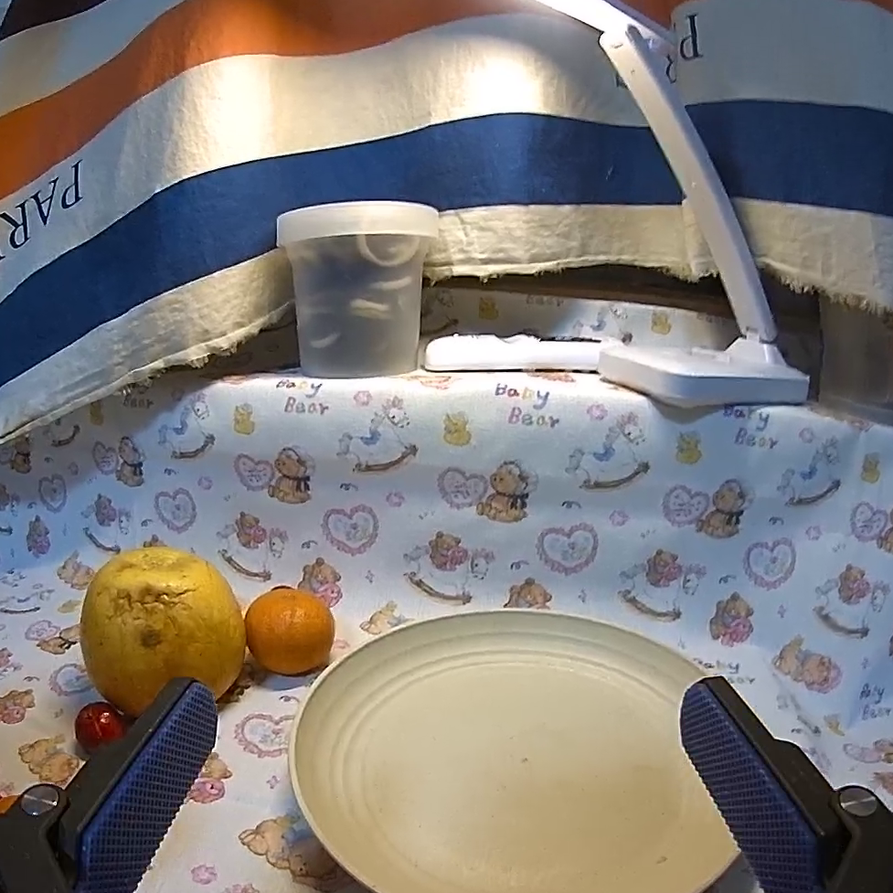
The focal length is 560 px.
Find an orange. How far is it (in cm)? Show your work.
Location: (290, 625)
Edges: (290, 588), (290, 675)
Size in pixels = 675 - 588 = 87 px
True size: about 4.6 cm
Distance from the camera = focal length * true size / size in pixels = 560 * 4.6 / 87 = 29.6 cm
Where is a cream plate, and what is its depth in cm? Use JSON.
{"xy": [497, 770], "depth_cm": 22.0}
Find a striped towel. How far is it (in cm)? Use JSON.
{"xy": [86, 109], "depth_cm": 24.5}
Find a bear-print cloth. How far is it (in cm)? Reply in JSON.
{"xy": [823, 558], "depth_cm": 29.5}
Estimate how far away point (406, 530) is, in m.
0.337
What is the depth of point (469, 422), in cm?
30.9
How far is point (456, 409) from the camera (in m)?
0.308
